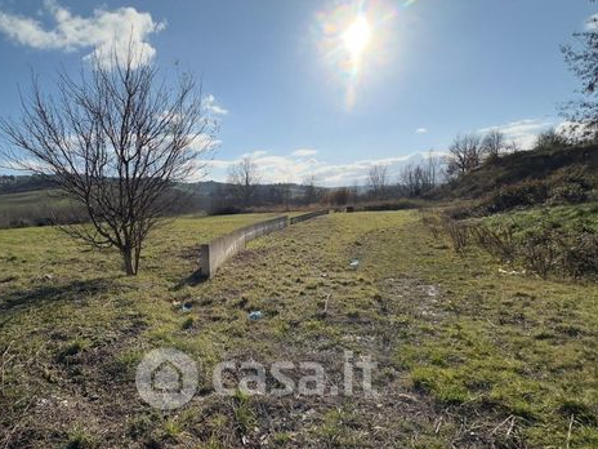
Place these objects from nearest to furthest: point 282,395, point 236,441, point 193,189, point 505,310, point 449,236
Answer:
point 236,441, point 282,395, point 505,310, point 193,189, point 449,236

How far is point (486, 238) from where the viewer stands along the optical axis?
11756 millimetres

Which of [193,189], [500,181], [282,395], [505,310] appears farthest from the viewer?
[500,181]

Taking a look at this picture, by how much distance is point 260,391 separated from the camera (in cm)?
335

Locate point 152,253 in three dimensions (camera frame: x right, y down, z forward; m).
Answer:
(-5.00, 0.98, 11.41)

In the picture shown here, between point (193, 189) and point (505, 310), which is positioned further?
point (193, 189)

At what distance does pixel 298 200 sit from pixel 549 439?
62027 mm

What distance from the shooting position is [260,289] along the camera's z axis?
22.8 feet

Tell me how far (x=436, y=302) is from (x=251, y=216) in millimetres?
34590

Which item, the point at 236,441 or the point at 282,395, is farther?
the point at 282,395

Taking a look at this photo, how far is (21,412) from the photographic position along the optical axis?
272cm

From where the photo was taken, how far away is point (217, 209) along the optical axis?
48.0 metres

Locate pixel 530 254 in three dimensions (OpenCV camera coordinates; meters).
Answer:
(5.35, 0.71, 9.07)

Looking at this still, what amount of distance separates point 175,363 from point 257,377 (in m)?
0.93

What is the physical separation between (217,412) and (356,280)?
511cm

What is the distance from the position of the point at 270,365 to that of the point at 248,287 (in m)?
3.36

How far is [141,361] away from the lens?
371cm

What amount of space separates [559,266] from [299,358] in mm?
6785

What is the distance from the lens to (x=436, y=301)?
20.8ft

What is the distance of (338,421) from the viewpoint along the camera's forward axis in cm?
293

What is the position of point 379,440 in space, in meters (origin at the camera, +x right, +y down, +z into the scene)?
(0.57, 1.59, 2.71)

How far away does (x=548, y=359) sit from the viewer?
4065 millimetres

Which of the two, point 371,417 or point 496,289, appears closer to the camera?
point 371,417
